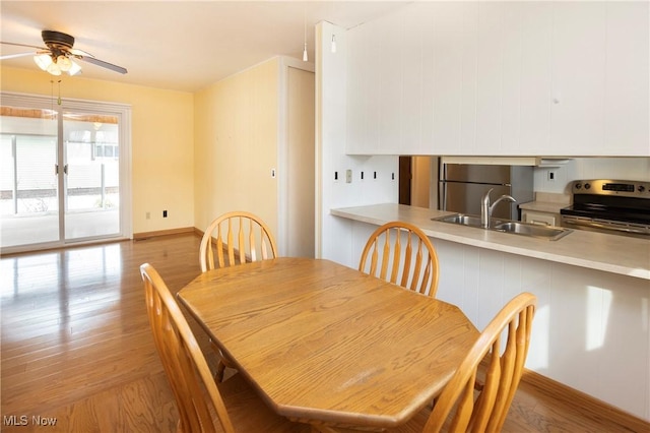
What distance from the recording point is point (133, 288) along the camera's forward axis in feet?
11.6

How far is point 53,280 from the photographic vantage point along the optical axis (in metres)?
3.73

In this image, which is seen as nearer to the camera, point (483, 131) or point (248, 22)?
point (483, 131)

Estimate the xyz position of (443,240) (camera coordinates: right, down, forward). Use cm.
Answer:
(80, 16, 243)

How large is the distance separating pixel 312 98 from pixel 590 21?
281 cm

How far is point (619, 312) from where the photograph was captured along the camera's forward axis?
1.72m

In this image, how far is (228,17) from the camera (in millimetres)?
2855

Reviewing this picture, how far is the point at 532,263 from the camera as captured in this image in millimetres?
1997

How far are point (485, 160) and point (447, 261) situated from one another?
0.86 m

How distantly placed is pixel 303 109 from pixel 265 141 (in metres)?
0.56

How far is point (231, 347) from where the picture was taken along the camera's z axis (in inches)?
41.7

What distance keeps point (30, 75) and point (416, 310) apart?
575 cm

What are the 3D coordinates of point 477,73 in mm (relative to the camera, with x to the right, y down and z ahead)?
(926, -864, 2178)

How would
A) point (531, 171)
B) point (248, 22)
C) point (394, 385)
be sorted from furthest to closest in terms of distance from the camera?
point (531, 171) → point (248, 22) → point (394, 385)

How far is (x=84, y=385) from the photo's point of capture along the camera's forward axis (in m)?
2.01

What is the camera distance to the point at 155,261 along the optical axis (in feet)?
14.5

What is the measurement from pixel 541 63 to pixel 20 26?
4.03m

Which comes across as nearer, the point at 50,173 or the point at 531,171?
the point at 531,171

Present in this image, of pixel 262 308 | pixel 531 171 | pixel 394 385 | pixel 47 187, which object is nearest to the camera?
pixel 394 385

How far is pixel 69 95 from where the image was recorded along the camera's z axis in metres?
4.95

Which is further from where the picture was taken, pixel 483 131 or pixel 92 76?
pixel 92 76

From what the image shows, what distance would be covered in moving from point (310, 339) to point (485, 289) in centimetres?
153

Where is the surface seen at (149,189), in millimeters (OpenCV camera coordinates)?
(-2810, -432, 5766)
